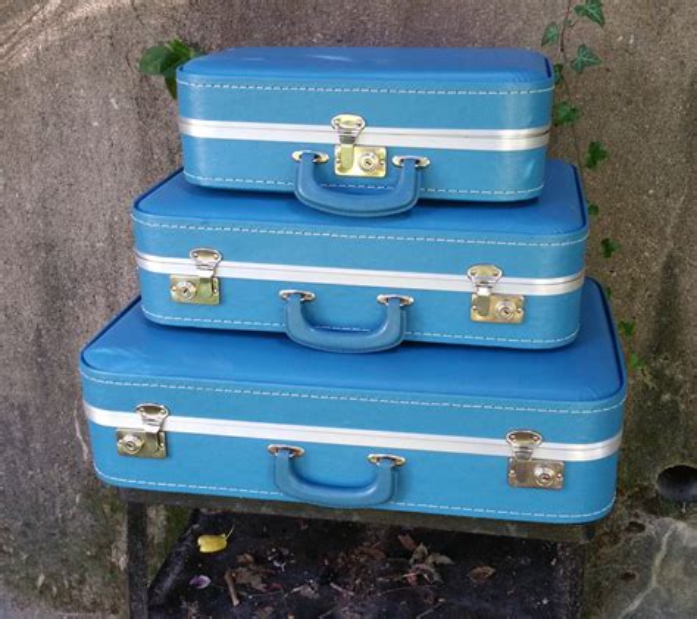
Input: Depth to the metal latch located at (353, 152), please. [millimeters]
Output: 1397 mm
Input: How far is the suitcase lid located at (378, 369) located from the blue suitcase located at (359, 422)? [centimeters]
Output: 5.8 cm
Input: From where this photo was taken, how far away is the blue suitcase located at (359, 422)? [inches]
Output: 54.0 in
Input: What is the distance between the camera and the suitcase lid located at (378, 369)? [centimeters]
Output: 138.7 cm
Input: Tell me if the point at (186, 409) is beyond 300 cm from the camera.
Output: no
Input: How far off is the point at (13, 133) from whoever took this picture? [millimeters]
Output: 1839 mm
